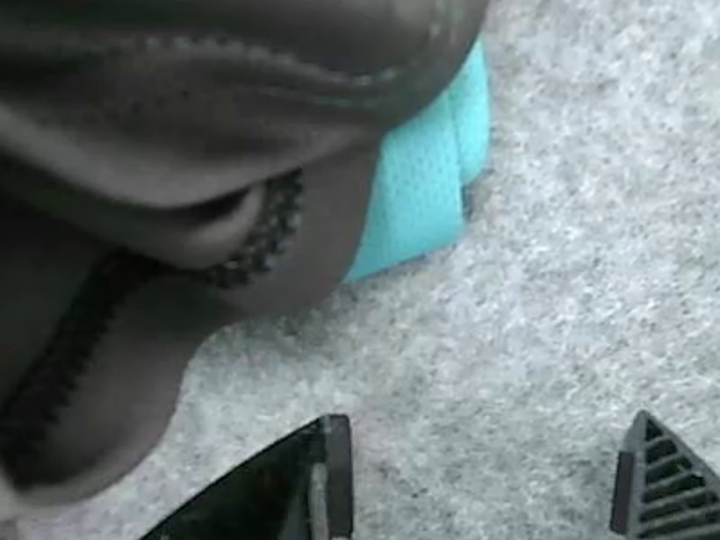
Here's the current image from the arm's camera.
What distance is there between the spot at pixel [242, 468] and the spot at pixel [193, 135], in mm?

Roughly 46 mm in a straight line.

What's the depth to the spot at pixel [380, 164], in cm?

About 10.9 cm.

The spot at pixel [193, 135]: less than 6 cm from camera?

no

